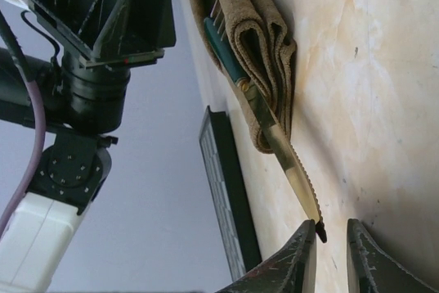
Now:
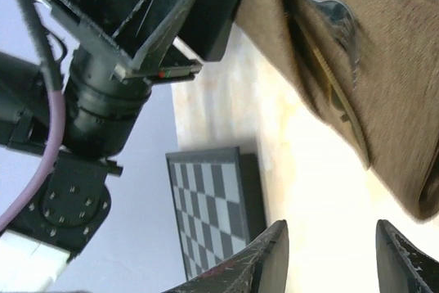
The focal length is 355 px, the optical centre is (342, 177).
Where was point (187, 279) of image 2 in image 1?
[223, 242]
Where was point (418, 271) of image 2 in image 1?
on the gripper
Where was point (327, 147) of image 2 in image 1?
hidden
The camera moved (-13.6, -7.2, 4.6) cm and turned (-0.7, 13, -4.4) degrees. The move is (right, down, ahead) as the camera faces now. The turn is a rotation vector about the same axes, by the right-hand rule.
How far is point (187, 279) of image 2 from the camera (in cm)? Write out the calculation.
Match in image 1: (223, 242)
Lens distortion: small
Without the rotation = (223, 242) rotated by (0.7, -13, 4.4) degrees = (119, 231)
Disparity in x = 119 - 187 = -68 px
Pixels from centre = 119 - 342 = -223 px
Depth = (focal length × move right - pixels from centre × move ahead) / disparity = (355 × (-13.6) - (-223) × 4.6) / (-68) = (-4828 - (-1025.8)) / (-68) = -3802.2 / (-68) = 55.9 cm
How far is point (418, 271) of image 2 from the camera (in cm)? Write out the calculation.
Match in image 1: it moves with the camera, so can't triangulate
Depth ≈ 9.0 cm
